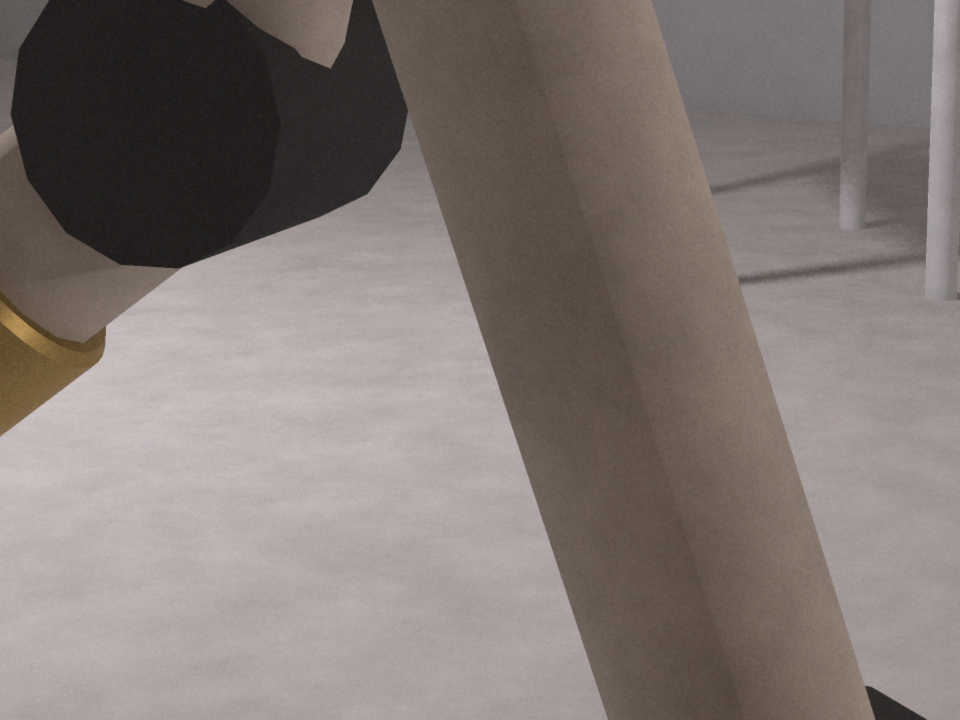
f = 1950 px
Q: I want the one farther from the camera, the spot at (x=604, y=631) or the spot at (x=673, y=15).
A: That's the spot at (x=673, y=15).
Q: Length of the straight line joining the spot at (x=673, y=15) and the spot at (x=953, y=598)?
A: About 7.8 ft, straight-line.
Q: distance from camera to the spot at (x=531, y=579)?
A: Somewhere near 3.5 ft.
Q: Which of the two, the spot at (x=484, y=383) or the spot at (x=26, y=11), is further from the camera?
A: The spot at (x=26, y=11).
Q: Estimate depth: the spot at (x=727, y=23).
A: About 10.5 ft from the camera.
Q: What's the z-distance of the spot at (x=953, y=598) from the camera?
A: 3.3 ft, roughly.
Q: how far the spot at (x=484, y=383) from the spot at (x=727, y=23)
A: 6.1 ft or so.
